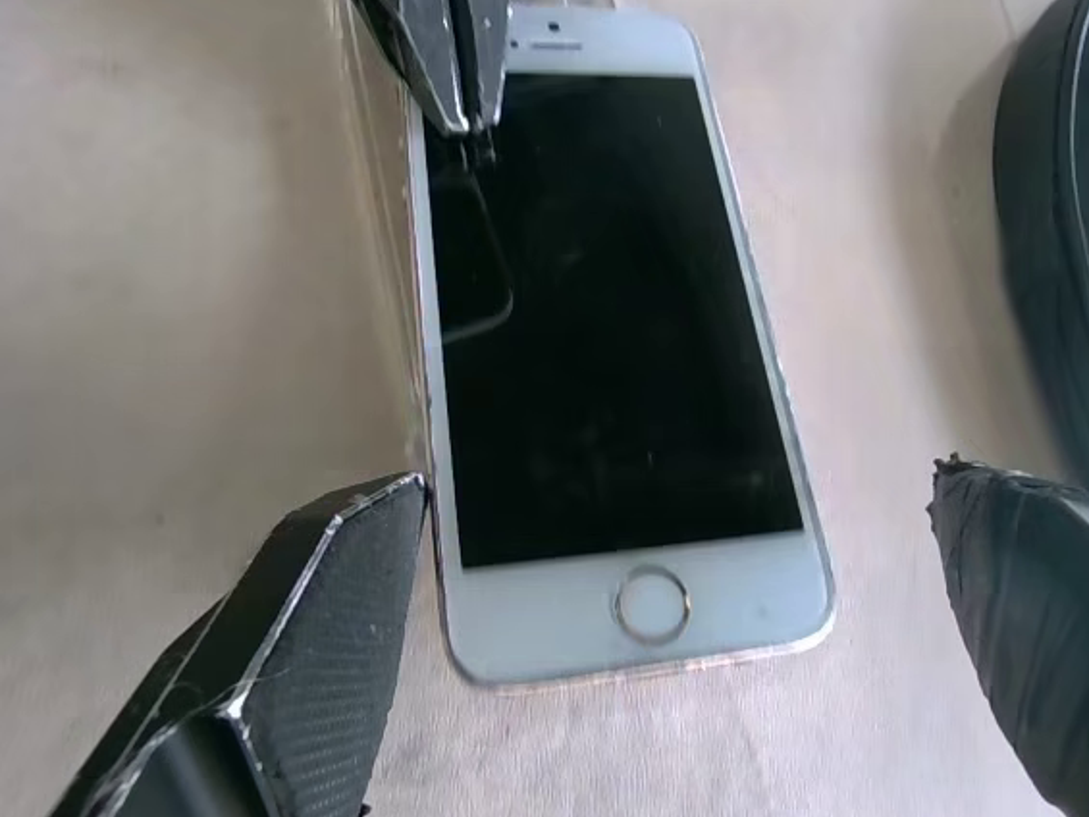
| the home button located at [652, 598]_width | 1.1 cm |
